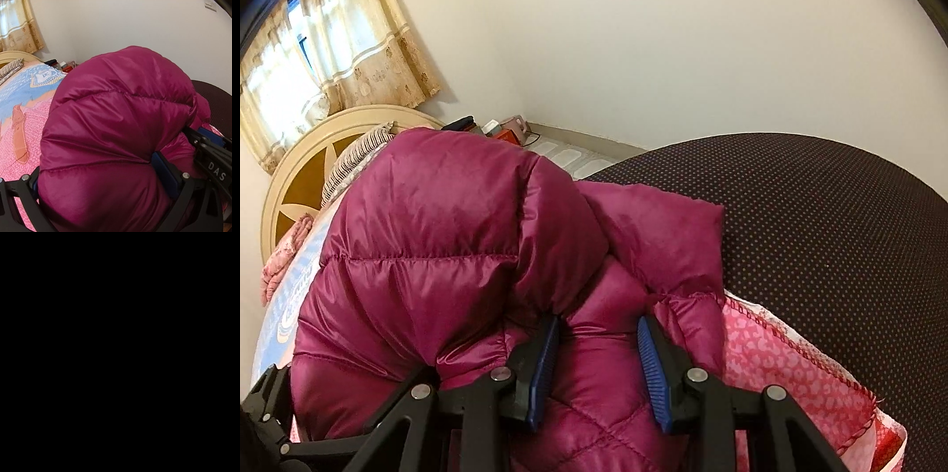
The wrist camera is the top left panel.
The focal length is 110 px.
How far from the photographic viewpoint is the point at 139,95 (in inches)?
3.57

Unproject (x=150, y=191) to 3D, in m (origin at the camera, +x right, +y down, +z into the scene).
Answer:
(0.029, 0.059, 0.067)

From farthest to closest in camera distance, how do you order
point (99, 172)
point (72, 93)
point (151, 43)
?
1. point (151, 43)
2. point (72, 93)
3. point (99, 172)

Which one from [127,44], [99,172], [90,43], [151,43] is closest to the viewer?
[99,172]

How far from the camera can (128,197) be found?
6.1 centimetres

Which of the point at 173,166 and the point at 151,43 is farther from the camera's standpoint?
the point at 151,43

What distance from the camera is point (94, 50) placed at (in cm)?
120.5

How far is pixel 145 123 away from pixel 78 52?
71.91 inches

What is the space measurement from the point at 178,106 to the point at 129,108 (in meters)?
0.058

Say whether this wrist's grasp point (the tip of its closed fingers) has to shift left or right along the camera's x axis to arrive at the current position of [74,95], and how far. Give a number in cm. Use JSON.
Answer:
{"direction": "left", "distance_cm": 2.2}

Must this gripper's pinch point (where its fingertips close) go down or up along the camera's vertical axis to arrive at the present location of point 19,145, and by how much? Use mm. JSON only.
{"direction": "down", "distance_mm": 23}

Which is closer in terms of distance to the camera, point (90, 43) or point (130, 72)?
point (130, 72)

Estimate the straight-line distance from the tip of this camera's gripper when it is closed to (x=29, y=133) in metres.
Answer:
0.175

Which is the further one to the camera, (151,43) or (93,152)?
(151,43)

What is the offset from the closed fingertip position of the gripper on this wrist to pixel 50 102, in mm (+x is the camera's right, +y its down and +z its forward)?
(-150, -76, 106)

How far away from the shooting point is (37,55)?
1.167m

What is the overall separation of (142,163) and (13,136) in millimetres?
280

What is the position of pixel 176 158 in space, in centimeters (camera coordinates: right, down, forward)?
(7.0, 4.7, 10.2)

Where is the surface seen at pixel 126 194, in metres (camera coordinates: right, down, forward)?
(0.009, 0.055, 0.062)

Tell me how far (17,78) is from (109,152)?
951 mm

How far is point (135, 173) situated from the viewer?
0.076m

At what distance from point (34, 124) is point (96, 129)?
0.199 m

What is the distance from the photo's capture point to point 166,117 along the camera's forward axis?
0.096 meters

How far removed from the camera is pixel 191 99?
0.107m

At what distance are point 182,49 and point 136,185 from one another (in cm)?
84.4

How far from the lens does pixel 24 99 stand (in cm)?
27.3

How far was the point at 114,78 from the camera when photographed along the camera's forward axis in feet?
0.295
